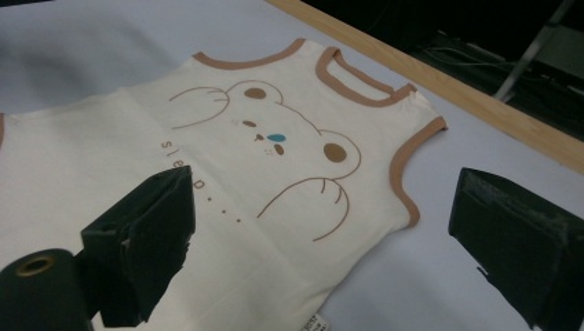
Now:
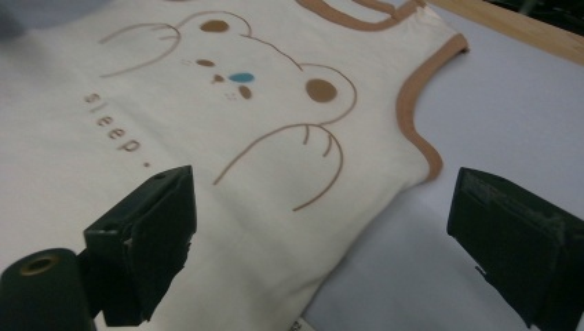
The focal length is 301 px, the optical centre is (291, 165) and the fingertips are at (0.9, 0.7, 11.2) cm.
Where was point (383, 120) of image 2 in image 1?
[379, 180]
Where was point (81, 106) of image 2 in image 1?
[160, 151]
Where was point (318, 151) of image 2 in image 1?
[332, 198]
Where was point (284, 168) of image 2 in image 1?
[307, 210]
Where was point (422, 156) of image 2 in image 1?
[405, 209]
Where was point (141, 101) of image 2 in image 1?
[203, 150]
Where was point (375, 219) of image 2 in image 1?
[369, 252]
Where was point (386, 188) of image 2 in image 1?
[378, 230]
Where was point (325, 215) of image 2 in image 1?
[335, 245]
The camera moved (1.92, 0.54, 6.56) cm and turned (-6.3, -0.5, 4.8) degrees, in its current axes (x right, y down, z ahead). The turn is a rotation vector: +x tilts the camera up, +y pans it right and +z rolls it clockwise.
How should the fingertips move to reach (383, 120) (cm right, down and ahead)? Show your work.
In image 1: (379, 180)
Lens distortion: small
Corrected for the turn = (379, 180) rotated by (6.3, 0.5, -4.8) degrees = (382, 139)
Parallax in y = 139 - 120 = 19 px
Pixels from centre = 139 - 165 = -26 px
Depth = (focal length × move down - pixels from centre × move ahead) / parallax = (301 × 0.54 - (-26) × 6.56) / 19 = (162.54 - (-170.56)) / 19 = 333.1 / 19 = 17.5 cm
Right of the camera = (x - centre x) × depth / focal length = (383 - 291) × 17.5 / 301 = 5.3 cm
Down from the camera = (y - centre y) × depth / focal length = (120 - 165) × 17.5 / 301 = -2.6 cm
From the fingertips = (right, down, depth) - fingertips = (5.3, -2.6, 17.5) - (0.9, 0.7, 11.2) = (4.4, -3.3, 6.3) cm
Between the fingers? no
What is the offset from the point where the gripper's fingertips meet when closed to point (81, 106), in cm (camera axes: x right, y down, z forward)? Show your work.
In image 1: (160, 151)
Lens distortion: small
Corrected for the turn = (160, 151) rotated by (6.3, 0.5, -4.8) degrees = (160, 129)
Parallax in x = 160 - 81 = 79 px
Pixels from centre = 160 - 291 = -131 px
Depth = (focal length × move right - pixels from centre × move ahead) / parallax = (301 × 1.92 - (-131) × 6.56) / 79 = (577.92 - (-859.36)) / 79 = 1437.28 / 79 = 18.2 cm
Right of the camera = (x - centre x) × depth / focal length = (81 - 291) × 18.2 / 301 = -12.7 cm
Down from the camera = (y - centre y) × depth / focal length = (106 - 165) × 18.2 / 301 = -3.6 cm
From the fingertips = (right, down, depth) - fingertips = (-12.7, -3.6, 18.2) - (0.9, 0.7, 11.2) = (-13.6, -4.3, 7.0) cm
Between the fingers? no
